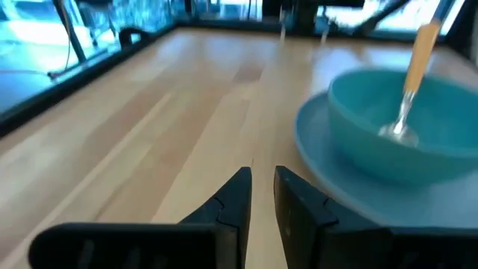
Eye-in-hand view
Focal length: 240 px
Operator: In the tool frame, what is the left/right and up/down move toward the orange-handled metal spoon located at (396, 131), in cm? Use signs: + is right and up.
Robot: +17.2, -3.5
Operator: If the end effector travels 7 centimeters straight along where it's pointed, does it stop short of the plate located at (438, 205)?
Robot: Yes.
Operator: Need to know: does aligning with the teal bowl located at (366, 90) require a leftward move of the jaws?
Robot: No.
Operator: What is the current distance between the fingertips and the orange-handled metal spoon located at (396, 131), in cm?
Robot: 24.6
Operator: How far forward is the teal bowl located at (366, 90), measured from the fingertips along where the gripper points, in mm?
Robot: 201
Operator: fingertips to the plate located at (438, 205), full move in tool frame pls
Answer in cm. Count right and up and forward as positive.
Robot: +17.6, -8.2, +9.5
